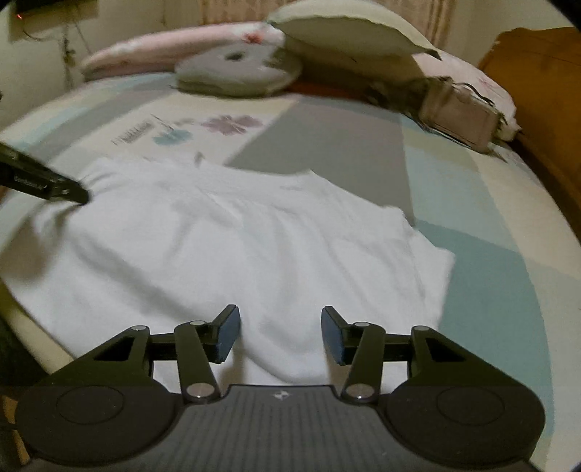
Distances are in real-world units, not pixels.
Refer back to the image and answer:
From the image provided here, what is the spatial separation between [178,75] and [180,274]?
63.0cm

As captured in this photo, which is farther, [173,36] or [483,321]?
[173,36]

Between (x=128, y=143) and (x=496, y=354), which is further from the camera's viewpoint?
(x=128, y=143)

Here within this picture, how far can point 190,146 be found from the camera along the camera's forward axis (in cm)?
36.9

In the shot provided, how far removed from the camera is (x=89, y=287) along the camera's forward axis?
0.18 metres

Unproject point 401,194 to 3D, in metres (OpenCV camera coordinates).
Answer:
(0.151, -0.070, 0.311)

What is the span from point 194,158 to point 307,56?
1.900 feet

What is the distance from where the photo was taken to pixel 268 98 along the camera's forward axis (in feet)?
1.83

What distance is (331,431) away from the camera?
1.74 inches

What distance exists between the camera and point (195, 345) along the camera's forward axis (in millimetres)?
81

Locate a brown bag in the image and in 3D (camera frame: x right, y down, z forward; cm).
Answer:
(461, 116), at (44.3, -32.9, 49.7)

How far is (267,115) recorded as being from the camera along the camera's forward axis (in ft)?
1.57

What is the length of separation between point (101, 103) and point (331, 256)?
797 mm

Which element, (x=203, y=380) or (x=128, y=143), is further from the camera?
(x=128, y=143)

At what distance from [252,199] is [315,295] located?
0.369ft

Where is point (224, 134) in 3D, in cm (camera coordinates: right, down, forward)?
(-9.2, -18.8, 40.6)

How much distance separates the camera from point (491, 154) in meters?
0.51

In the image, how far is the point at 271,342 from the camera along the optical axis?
16.0 centimetres

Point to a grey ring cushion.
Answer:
(239, 73)
